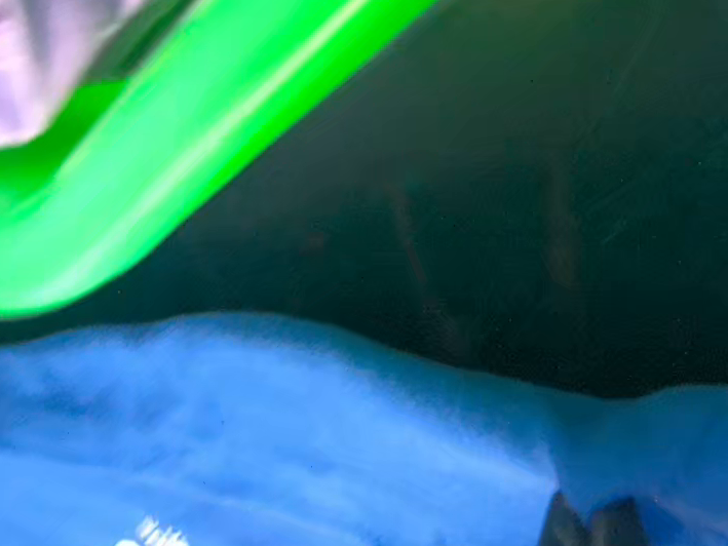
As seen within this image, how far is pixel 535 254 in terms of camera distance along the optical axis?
0.182 metres

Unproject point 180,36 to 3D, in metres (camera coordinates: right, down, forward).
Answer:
(-0.022, -0.028, 0.094)

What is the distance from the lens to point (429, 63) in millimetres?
178

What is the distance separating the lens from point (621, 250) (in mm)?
166

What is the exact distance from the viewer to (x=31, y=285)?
5.12 inches

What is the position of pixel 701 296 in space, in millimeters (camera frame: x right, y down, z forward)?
(82, 7, 158)

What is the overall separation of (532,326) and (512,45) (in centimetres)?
7.4

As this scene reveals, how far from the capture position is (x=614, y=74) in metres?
0.149

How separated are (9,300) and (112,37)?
4.2cm

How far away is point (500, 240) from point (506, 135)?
0.028 m

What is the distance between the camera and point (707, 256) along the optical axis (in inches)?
6.02

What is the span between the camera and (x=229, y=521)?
0.909 ft

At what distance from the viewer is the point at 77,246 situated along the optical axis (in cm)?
12.0

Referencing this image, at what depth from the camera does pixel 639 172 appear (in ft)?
0.508

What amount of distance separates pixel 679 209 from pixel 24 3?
0.426 ft

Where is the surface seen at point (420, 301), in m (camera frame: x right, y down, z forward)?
(0.018, 0.007, 0.213)

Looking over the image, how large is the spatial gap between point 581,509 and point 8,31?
0.372ft
